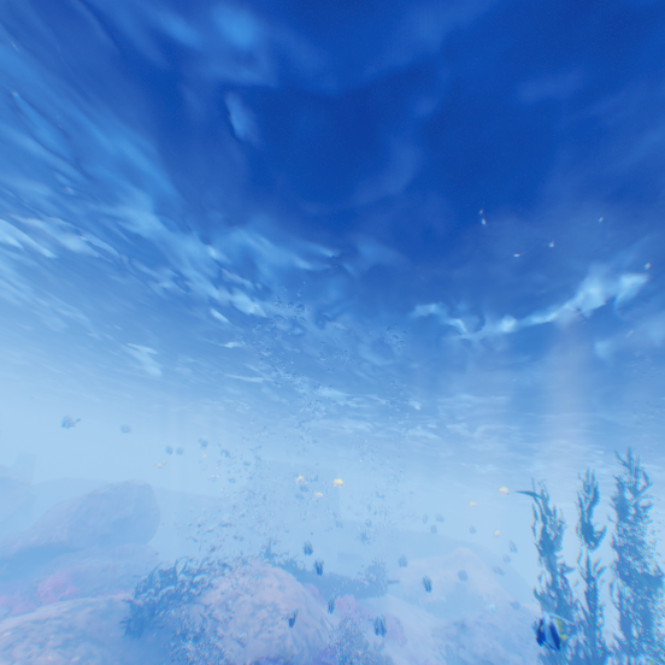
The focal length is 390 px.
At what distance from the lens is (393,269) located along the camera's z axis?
11.4 metres

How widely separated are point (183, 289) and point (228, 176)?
262 inches

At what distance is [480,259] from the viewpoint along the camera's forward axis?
10365 mm

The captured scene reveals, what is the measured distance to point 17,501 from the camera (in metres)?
27.3

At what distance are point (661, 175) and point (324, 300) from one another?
9.23 metres

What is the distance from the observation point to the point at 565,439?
2282 cm

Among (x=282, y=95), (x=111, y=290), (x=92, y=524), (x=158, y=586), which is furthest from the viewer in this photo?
(x=92, y=524)

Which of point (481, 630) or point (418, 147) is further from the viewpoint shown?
point (481, 630)

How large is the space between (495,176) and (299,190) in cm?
436

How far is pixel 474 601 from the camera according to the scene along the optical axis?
2677 centimetres

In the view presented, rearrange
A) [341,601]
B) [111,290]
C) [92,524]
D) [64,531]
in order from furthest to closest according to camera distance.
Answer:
[92,524], [64,531], [341,601], [111,290]

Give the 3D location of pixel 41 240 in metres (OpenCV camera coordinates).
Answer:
(-10.09, -3.17, 13.58)

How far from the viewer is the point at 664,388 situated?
14.9 metres

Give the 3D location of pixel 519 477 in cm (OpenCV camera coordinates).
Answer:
(1780, 1383, 3590)

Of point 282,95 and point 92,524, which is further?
point 92,524

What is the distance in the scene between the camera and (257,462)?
27.4m

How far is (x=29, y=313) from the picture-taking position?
2032cm

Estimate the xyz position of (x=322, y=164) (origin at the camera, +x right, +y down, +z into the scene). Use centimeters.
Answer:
(-22, -366, 862)

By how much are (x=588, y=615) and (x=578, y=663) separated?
1.09m

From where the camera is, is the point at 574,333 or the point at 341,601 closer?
the point at 574,333

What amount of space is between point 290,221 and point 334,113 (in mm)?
3298

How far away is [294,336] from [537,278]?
9.73m

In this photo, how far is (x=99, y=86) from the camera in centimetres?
796
